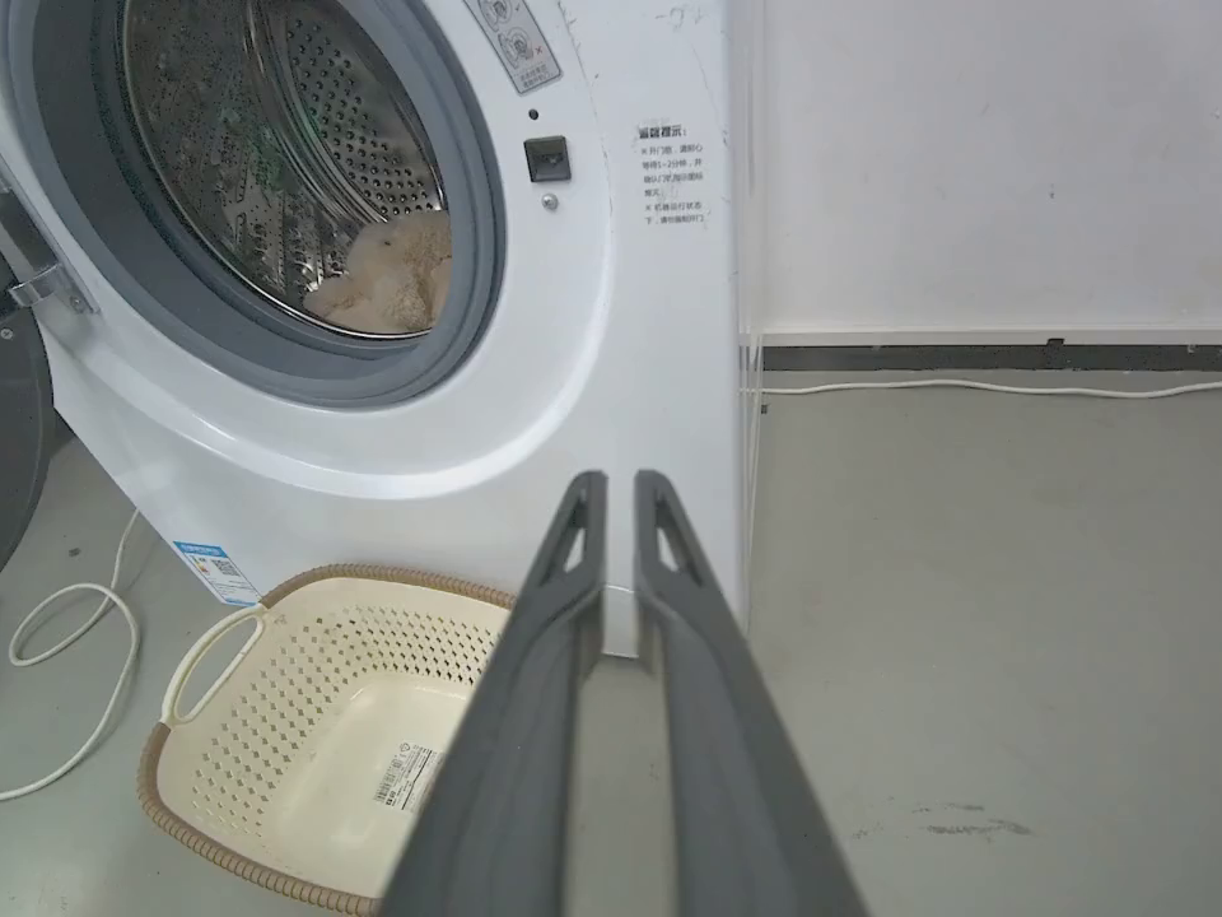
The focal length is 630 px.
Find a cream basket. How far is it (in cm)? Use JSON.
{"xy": [288, 772], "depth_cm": 58.0}
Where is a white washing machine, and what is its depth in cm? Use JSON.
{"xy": [176, 144], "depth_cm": 48.4}
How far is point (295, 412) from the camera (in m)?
0.510
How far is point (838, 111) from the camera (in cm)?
72.7
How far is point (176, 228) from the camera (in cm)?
50.3
